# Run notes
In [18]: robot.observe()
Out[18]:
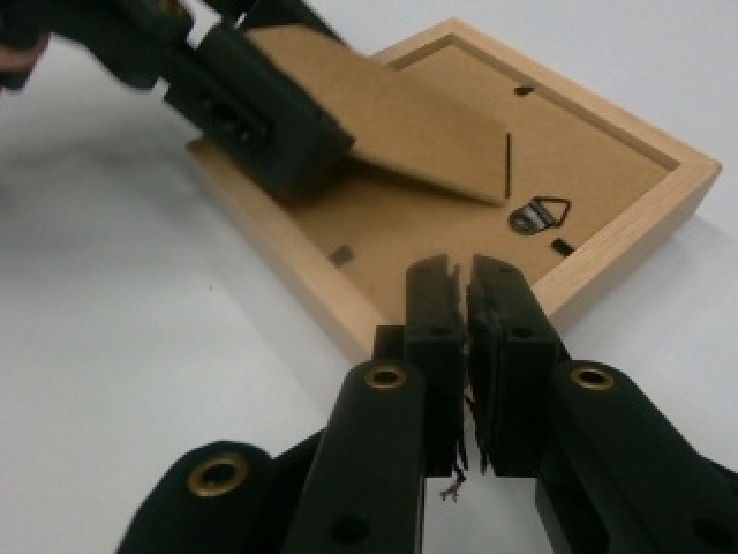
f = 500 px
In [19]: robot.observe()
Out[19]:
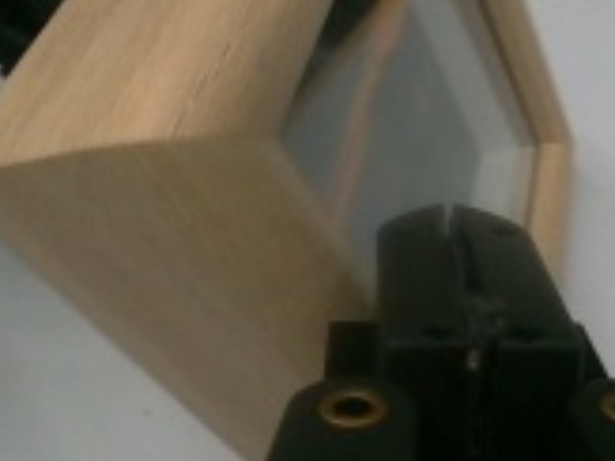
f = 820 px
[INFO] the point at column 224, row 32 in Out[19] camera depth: 9.6 centimetres
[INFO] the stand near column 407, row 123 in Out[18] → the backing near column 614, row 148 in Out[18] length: 6.9 centimetres
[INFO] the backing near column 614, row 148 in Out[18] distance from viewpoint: 15.4 centimetres
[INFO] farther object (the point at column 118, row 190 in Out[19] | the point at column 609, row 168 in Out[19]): The point at column 609, row 168 in Out[19]
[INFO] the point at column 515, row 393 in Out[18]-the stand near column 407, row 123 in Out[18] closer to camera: The point at column 515, row 393 in Out[18]
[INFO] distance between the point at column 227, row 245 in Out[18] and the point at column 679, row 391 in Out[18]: 15.0 centimetres
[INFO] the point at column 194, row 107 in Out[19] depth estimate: 9.0 centimetres
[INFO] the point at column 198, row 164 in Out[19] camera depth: 9.1 centimetres
